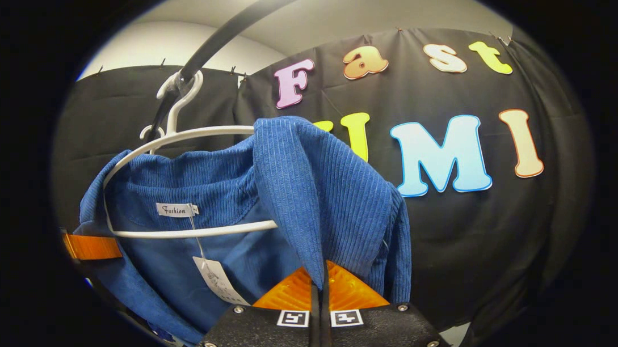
The distance between the lens and the white tag at 177,210 is 5.7 inches.
In terms of distance to the camera, between the surface at 448,84 and the paper price tag at 219,280 the larger belongs to the surface at 448,84.
The image puts the surface at 270,194 at a depth of 4.6 inches.
From where the picture was taken, the surface at 427,297 is about 17.3 inches away.
Looking through the camera, the surface at 283,209 is about 4.5 inches away.
The surface at 367,241 lies at roughly 4.5 inches from the camera.
Looking at the surface at 387,105 and the surface at 305,201, the camera sits closer to the surface at 305,201.
